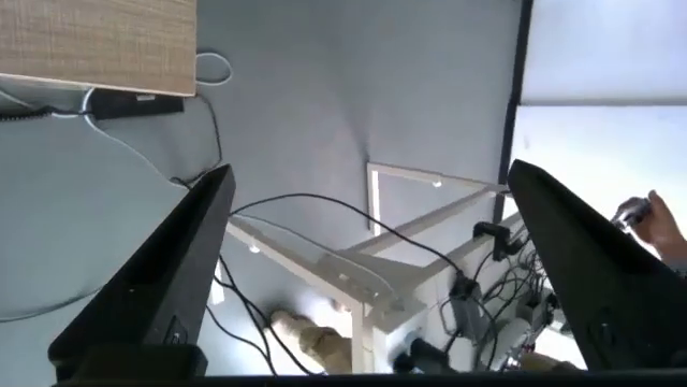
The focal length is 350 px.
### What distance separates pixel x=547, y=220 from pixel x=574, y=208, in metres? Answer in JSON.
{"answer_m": 0.008}

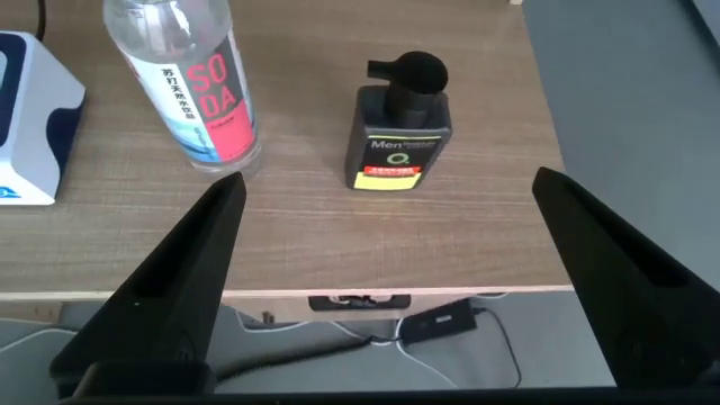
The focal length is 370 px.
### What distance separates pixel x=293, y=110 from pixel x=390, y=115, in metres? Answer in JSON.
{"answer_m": 0.140}

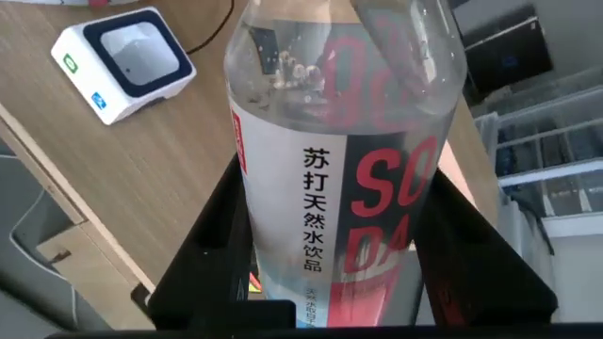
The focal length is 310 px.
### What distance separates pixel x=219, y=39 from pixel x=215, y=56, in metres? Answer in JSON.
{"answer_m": 0.033}

